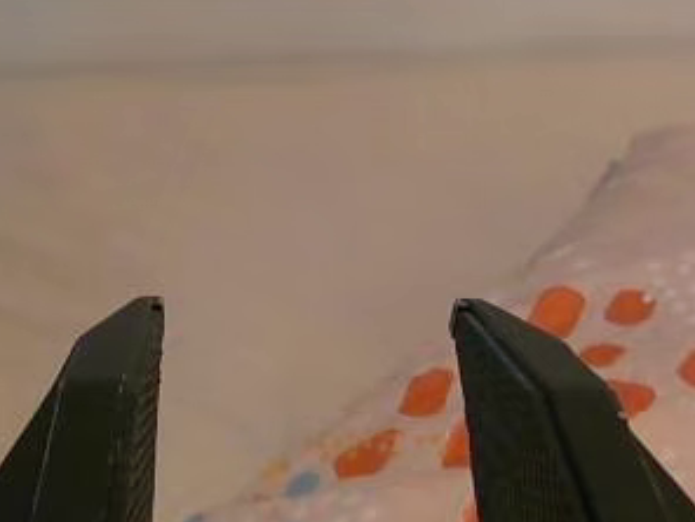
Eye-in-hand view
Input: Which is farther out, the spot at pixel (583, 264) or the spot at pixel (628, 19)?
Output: spot at pixel (628, 19)
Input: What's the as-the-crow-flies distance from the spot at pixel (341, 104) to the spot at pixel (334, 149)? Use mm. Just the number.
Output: 75
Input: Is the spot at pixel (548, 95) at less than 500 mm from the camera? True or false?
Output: false
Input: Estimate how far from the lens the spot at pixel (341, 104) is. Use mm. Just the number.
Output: 880
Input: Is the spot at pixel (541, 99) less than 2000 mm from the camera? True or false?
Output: true
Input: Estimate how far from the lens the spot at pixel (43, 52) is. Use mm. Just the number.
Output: 897
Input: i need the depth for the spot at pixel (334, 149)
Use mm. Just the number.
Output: 823
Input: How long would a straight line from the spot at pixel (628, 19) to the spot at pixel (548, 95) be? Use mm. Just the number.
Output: 153
